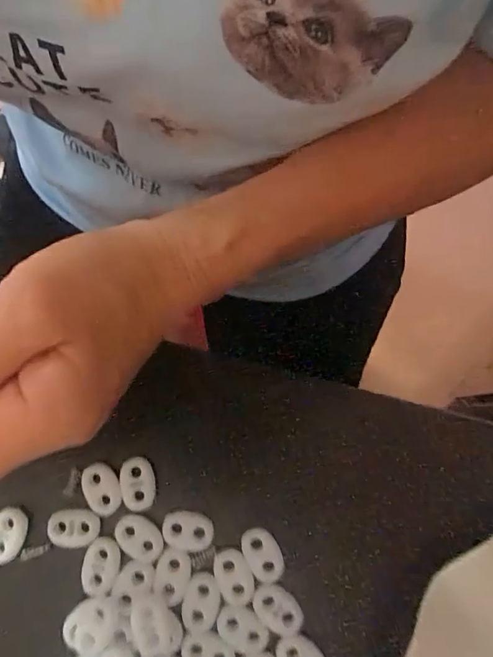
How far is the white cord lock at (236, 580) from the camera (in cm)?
19.3
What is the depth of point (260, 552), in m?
0.20
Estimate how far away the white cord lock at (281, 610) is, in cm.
19.1
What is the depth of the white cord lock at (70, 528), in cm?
19.8
